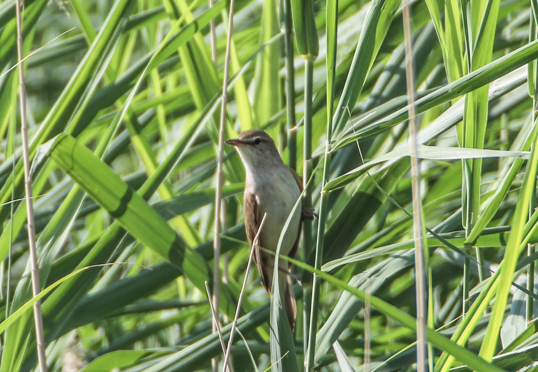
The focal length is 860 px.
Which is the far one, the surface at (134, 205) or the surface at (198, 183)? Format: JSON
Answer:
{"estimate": "surface at (198, 183)"}
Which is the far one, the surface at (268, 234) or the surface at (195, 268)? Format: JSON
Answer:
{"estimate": "surface at (268, 234)"}
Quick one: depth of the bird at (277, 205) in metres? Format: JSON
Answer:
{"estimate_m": 0.807}
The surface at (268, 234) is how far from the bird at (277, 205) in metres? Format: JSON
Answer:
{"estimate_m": 0.044}
